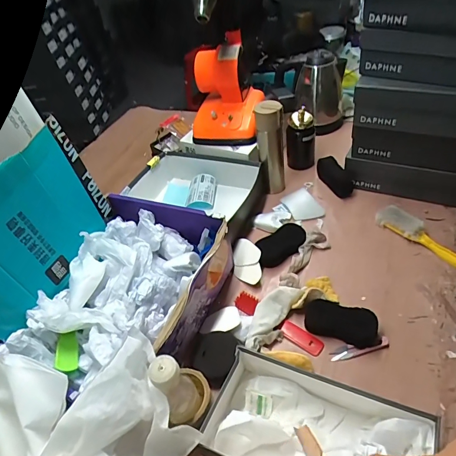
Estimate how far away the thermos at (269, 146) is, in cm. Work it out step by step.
Opposite edges: (268, 99), (271, 194)
Actual size across the view ≈ 23.8 cm
Size in pixels = √((271 − 268)² + (194 − 99)²) = 95 px
Focal length ≈ 370 px
Distance from the camera = focal length × actual size ÷ size in pixels = 370 × 23.8 ÷ 95 = 92.7 cm
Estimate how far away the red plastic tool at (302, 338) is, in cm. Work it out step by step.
Opposite edges: (282, 325), (322, 351)
Actual size across the view ≈ 8.8 cm
Size in pixels = √((322 − 282)² + (351 − 325)²) = 48 px
Distance from the camera = focal length × actual size ÷ size in pixels = 370 × 8.8 ÷ 48 = 67.8 cm
